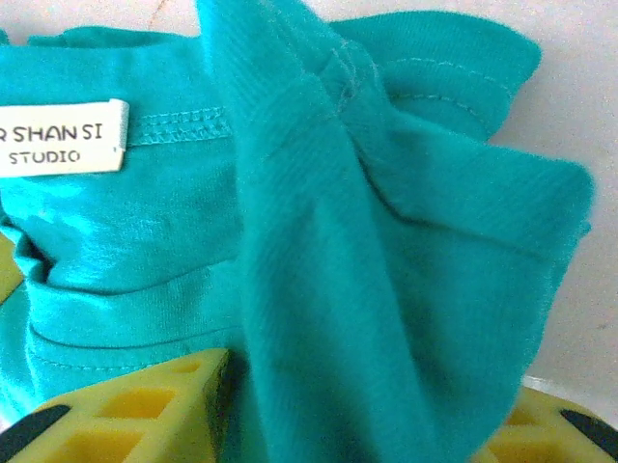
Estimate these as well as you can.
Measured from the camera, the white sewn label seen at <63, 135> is 10 cm away.
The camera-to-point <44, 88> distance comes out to 10 cm.
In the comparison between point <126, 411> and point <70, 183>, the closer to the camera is point <126, 411>.
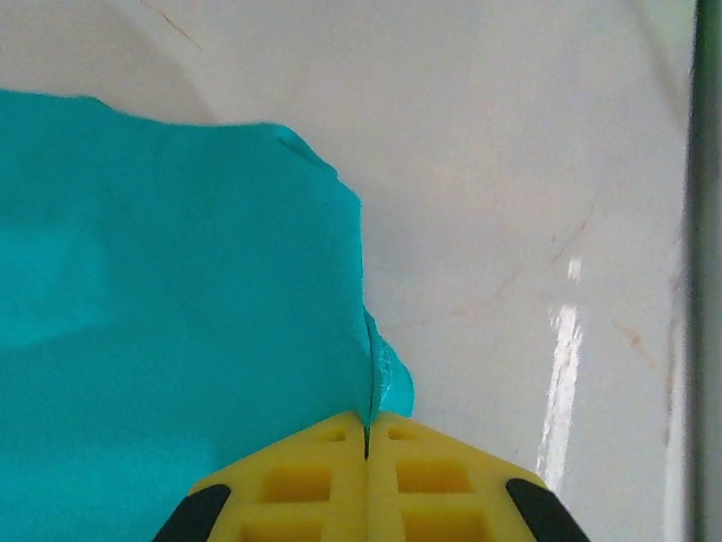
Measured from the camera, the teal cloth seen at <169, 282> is 16 cm away.
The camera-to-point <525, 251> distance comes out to 17 cm.
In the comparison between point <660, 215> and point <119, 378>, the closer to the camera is point <119, 378>.
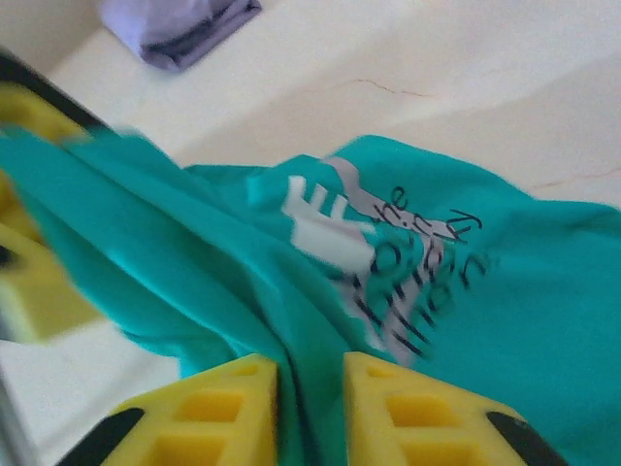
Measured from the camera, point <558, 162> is 27 cm away.
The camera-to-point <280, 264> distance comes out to 9 cm.
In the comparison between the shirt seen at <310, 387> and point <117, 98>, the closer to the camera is the shirt seen at <310, 387>.
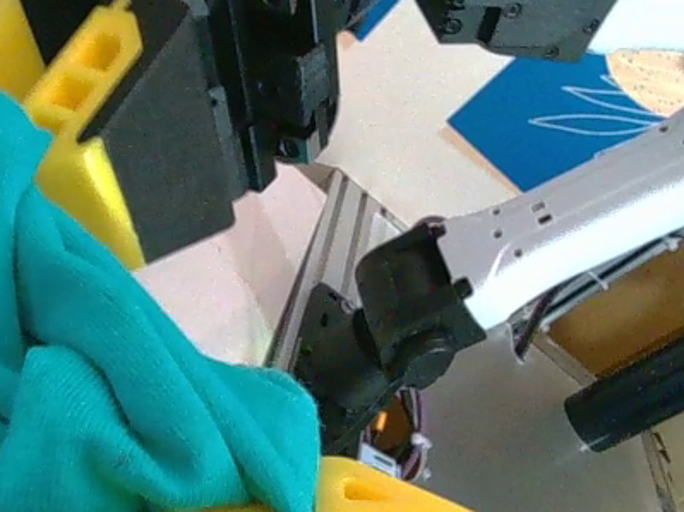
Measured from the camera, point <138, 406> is 7 cm away.
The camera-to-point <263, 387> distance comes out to 8 cm.
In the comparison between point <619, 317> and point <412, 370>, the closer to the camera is point <412, 370>.
